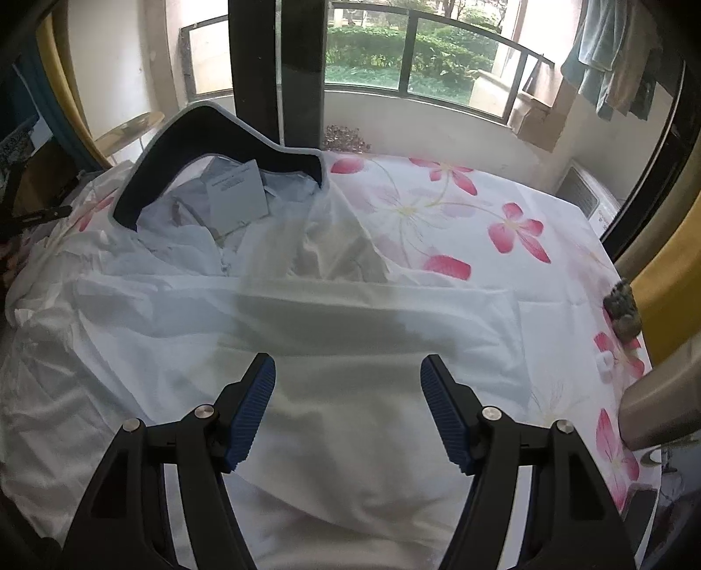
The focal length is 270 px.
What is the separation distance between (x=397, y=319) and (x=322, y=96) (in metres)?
0.352

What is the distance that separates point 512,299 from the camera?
7.53 inches

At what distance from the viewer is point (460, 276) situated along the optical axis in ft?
0.705

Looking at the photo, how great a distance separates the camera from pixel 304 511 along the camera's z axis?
0.364 ft

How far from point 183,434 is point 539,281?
284mm

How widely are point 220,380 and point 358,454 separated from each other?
0.099 meters

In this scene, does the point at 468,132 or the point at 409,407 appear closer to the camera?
the point at 409,407

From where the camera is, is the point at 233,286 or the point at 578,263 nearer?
the point at 233,286

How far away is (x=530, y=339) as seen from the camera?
18.0 centimetres

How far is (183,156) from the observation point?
247 mm

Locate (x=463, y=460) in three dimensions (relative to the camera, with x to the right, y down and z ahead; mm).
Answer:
(34, 51, 65)

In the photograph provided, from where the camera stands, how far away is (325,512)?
0.111 metres

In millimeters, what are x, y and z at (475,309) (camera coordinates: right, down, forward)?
(93, 13, 184)

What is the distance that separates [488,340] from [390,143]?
162.8 cm

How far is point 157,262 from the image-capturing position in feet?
0.690

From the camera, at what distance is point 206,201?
0.811ft

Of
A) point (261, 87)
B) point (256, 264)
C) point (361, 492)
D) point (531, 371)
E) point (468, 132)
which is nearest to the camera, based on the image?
point (361, 492)

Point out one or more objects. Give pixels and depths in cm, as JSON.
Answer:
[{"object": "square paper tag", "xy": [239, 193], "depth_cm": 24.8}, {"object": "floral bedsheet", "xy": [504, 211], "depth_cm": 27.6}]
